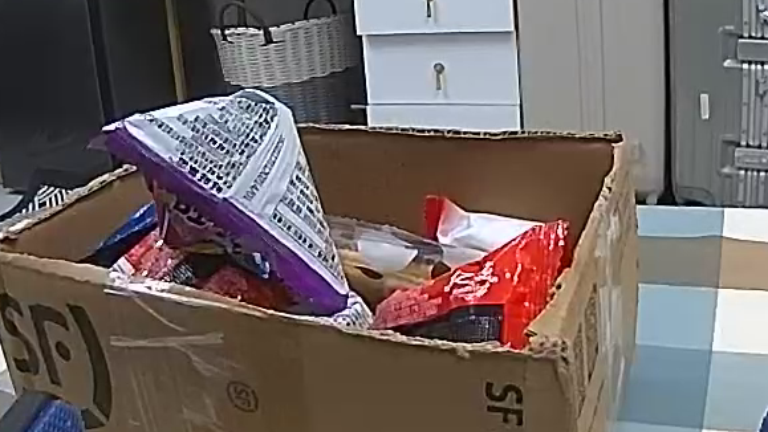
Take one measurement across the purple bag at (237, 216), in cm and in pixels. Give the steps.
True size ~ 5.2 cm
Edge pixels: (165, 241), (315, 190)
Apparent size = sqrt((315 - 165)**2 + (241 - 190)**2) = 158 px
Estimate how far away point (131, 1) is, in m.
2.068
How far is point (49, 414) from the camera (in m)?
0.096
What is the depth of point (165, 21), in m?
2.122
